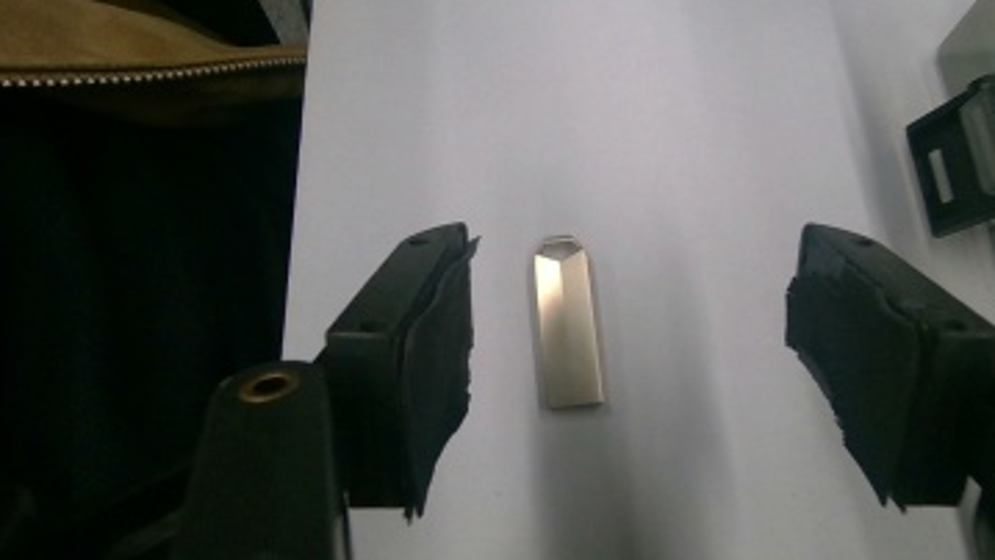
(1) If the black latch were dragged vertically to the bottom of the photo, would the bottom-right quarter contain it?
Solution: yes
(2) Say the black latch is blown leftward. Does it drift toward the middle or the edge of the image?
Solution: the middle
